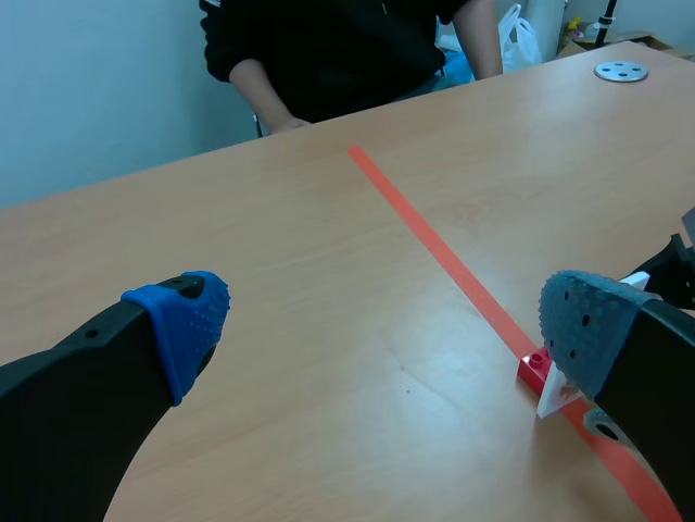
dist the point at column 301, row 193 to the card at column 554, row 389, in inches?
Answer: They're about 13.5 inches apart.
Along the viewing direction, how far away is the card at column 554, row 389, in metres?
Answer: Estimated at 0.278 metres.
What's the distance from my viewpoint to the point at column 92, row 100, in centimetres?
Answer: About 80.7 centimetres.
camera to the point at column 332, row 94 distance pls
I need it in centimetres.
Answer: 84.0 centimetres, roughly.
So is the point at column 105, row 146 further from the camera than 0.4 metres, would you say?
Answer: yes
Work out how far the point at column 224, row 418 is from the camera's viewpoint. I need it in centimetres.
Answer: The depth is 31.5 centimetres.
